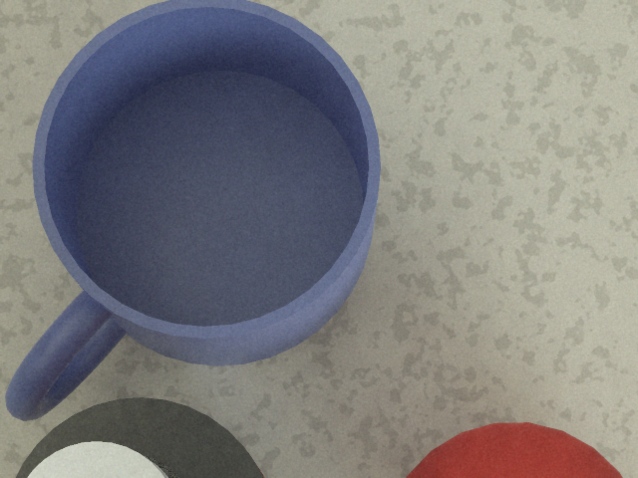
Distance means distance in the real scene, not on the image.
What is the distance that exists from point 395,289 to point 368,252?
0.013 m

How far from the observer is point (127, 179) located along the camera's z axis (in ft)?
2.080

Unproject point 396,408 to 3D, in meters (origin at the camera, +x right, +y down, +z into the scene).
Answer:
(0.022, 0.048, 0.628)

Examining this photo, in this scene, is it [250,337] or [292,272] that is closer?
[250,337]

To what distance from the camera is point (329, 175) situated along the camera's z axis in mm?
634

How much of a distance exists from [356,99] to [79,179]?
0.106 m

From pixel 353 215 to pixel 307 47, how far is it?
0.076m

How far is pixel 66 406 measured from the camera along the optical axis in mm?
629

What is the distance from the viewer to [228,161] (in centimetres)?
63.5

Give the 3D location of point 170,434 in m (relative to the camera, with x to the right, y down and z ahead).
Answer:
(-0.031, 0.041, 0.468)

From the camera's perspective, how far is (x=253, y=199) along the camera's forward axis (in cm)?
63.3

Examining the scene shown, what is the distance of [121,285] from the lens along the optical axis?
0.630m

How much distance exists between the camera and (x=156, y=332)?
55.8 centimetres

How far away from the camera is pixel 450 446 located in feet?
1.910

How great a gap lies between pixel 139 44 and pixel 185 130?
5.5 cm

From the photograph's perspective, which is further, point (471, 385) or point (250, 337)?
point (471, 385)
